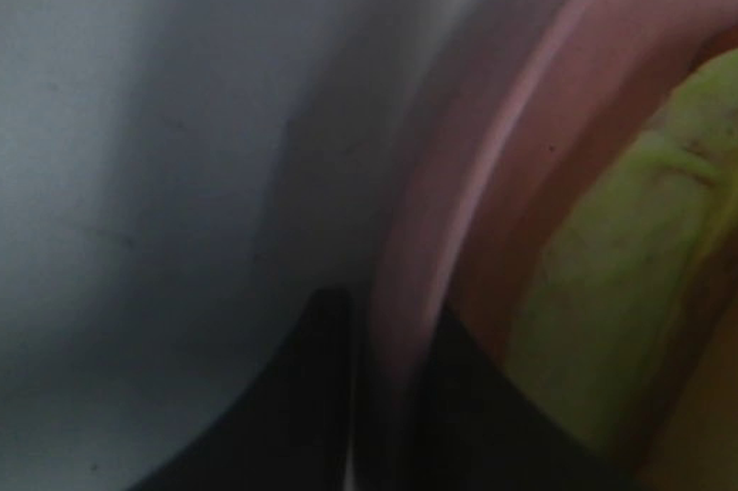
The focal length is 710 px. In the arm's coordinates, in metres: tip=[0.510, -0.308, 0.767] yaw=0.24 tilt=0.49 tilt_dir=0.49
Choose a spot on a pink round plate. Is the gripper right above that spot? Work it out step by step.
Pink round plate: at (540, 115)
Going straight down, the gripper lands at: (355, 327)
Offset right in the image ≈ 0.030 m
Offset up in the image ≈ 0.037 m
Image right, in the arm's axes = (cos(yaw), sin(yaw)) = (cos(0.24), sin(0.24)) = (0.971, 0.238)
Image up, in the arm's axes = (-sin(yaw), cos(yaw)) = (-0.238, 0.971)
Move = offset right · image right + offset up · image up = 0.030 · (0.971, 0.238) + 0.037 · (-0.238, 0.971) = (0.020, 0.043) m
Goal = tip + move = (0.510, -0.308) + (0.020, 0.043) = (0.530, -0.265) m
Length of the move = √(0.020² + 0.043²) = 0.047 m
Lined up (within 0.02 m)? 0.047 ≥ 0.02, so no
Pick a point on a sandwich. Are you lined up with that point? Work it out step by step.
Sandwich: at (625, 285)
Going straight down, the gripper lands at: (355, 327)
Offset right in the image ≈ 0.039 m
Offset up in the image ≈ 0.009 m
Image right, in the arm's axes = (cos(yaw), sin(yaw)) = (cos(0.24), sin(0.24)) = (0.971, 0.238)
Image up, in the arm's axes = (-sin(yaw), cos(yaw)) = (-0.238, 0.971)
Move = offset right · image right + offset up · image up = 0.039 · (0.971, 0.238) + 0.009 · (-0.238, 0.971) = (0.036, 0.018) m
Goal = tip + move = (0.510, -0.308) + (0.036, 0.018) = (0.546, -0.290) m
Length of the move = √(0.036² + 0.018²) = 0.040 m
Lined up (within 0.02 m)? 0.040 ≥ 0.02, so no
